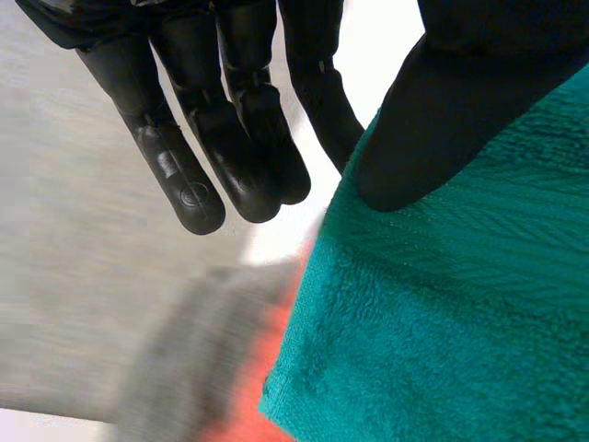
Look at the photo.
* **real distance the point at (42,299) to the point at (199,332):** 14.0 in.
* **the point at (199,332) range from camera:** 13.1 in.
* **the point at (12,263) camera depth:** 20.4 in.
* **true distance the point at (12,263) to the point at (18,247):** 1.0 in.
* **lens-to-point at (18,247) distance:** 20.4 in.
